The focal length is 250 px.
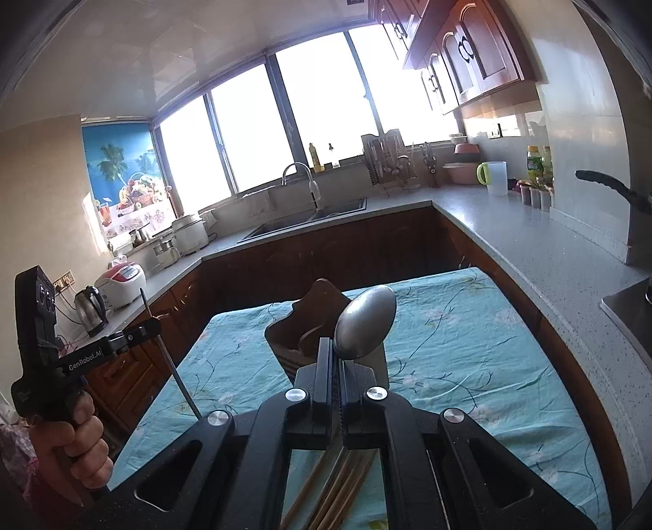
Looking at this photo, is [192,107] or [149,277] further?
[192,107]

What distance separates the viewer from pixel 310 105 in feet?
5.33

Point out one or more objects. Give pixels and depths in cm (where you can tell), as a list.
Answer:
- brown wooden utensil holder (309, 321)
- white jug (496, 177): 91.1 cm
- grey counter (529, 253): 45.2 cm
- metal spoon (366, 321): 10.1 cm
- chopstick (173, 369)

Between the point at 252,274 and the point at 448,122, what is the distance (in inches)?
71.58

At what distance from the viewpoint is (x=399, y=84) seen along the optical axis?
144.7 cm

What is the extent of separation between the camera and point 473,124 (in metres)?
1.32

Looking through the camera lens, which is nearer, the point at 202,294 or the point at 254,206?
the point at 202,294

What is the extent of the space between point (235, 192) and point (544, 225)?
218.0cm

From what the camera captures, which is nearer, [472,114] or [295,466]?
[295,466]

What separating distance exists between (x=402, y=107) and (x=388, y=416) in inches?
81.27

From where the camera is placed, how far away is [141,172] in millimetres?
1646

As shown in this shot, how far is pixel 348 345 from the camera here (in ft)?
0.33

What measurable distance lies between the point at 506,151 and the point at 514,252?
1042 mm

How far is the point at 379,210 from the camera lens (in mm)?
1216

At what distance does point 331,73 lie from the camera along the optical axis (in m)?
1.48

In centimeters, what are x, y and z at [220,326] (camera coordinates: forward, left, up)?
(67.0, 31.9, -13.4)

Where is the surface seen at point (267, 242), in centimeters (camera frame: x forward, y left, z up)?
(138.6, 36.0, 21.1)

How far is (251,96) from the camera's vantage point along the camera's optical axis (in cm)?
162.6
